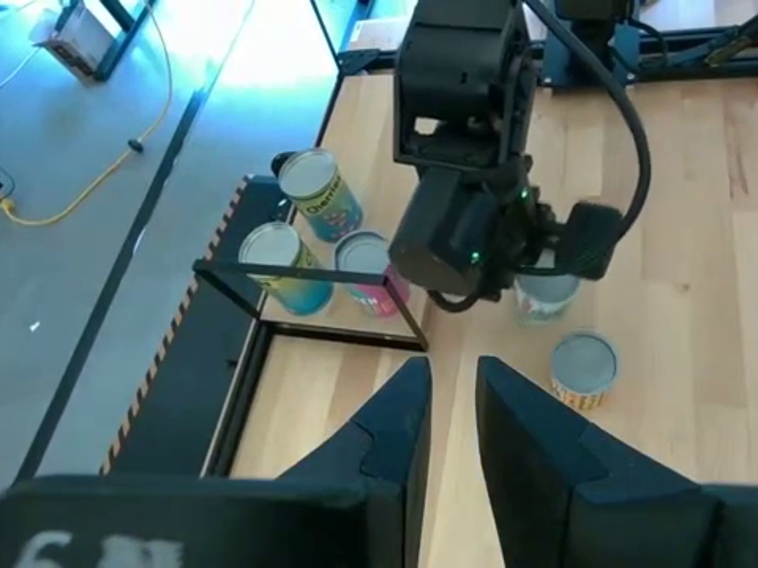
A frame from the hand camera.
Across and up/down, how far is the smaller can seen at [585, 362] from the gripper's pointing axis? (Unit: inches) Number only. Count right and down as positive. (+6.5, +7.0)
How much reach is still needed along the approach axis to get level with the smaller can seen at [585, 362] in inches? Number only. 13.5
